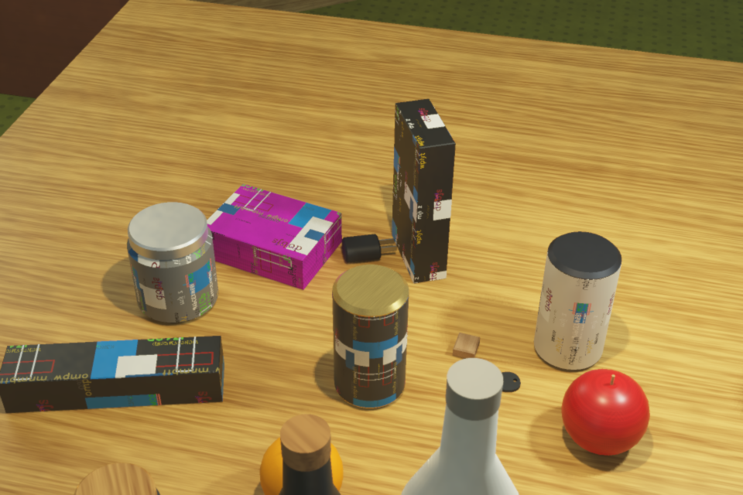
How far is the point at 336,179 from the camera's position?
120.1cm

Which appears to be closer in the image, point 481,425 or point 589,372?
point 481,425

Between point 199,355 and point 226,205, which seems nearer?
point 199,355

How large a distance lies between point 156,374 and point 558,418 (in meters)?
0.362

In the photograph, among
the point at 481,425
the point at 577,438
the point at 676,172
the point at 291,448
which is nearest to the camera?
the point at 481,425

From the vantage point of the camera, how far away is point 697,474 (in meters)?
0.868

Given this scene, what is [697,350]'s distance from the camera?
984 mm

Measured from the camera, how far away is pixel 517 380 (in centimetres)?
94.7

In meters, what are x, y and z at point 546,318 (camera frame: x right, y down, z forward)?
(0.161, 0.065, 0.939)

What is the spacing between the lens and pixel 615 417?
0.841 metres

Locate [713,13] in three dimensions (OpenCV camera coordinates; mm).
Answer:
(1094, -748, 3245)

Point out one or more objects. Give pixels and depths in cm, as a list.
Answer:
- can (576, 299): 90.2 cm

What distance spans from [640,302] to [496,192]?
0.750ft

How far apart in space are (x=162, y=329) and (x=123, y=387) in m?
0.106

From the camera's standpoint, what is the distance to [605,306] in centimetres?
91.5

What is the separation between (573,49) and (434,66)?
20.9 cm

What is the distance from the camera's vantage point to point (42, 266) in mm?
1075

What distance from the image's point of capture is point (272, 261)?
1043 millimetres
